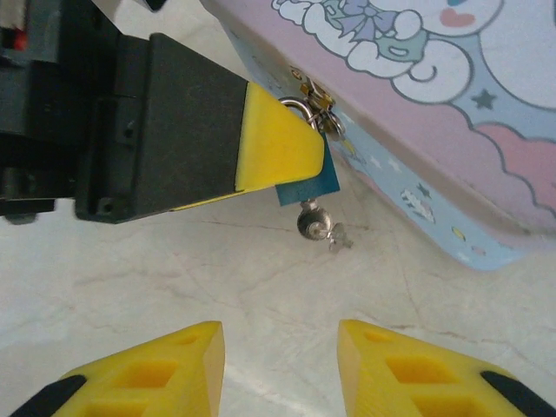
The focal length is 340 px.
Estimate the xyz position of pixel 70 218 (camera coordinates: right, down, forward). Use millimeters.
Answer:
(-173, 8, 288)

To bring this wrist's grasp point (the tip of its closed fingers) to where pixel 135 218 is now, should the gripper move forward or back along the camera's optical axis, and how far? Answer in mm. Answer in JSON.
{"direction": "forward", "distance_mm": 19}

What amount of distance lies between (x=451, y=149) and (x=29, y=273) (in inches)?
13.52

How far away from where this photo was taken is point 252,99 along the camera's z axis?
0.357 ft

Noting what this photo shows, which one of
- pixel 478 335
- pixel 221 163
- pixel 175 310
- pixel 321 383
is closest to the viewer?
pixel 221 163

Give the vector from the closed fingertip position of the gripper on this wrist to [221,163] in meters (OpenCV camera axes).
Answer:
(-0.018, -0.050, 0.016)

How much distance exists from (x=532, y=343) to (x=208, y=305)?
0.570 feet

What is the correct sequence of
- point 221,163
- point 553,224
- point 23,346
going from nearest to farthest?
point 553,224, point 221,163, point 23,346

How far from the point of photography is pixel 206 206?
23.4cm

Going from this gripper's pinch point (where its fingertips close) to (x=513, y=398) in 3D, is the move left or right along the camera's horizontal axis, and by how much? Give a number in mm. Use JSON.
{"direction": "right", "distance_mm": 38}

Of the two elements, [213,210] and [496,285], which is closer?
[496,285]

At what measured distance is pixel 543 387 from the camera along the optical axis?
148mm

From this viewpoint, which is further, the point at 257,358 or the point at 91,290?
the point at 91,290

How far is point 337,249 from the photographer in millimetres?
193

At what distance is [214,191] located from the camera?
0.109 m

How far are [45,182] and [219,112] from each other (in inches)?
2.27

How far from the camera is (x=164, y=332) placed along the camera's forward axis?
232 mm

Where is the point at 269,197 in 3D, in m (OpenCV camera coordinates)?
(-0.003, -0.008, 0.216)

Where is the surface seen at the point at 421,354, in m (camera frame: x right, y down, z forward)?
(0.031, 0.030, 0.070)

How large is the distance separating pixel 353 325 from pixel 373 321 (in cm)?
10.5

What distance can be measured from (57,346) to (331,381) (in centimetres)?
22.3

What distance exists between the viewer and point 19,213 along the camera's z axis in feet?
0.336

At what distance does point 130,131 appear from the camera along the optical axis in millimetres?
113

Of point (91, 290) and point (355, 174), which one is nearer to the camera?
point (355, 174)

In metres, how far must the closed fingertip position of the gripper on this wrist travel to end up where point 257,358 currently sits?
0.123

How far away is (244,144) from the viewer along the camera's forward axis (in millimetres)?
109

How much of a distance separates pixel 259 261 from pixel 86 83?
0.452 feet
